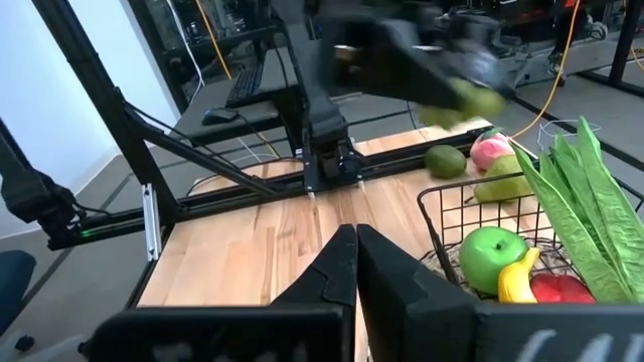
### Need to know if pixel (516, 33) is further from the camera than pixel (182, 202).
a: No b: Yes
b: Yes

### For the log: distance between pixel (179, 167) and pixel (608, 160)?
a: 10 feet b: 15 feet c: 7 feet d: 23 feet
a: 10 feet

### What's the spatial distance between pixel (364, 124) and pixel (182, 202)?
a: 13 feet b: 8 feet c: 5 feet d: 3 feet
b: 8 feet

### Pixel (603, 127) — depth?
a: 8 feet b: 14 feet
a: 8 feet

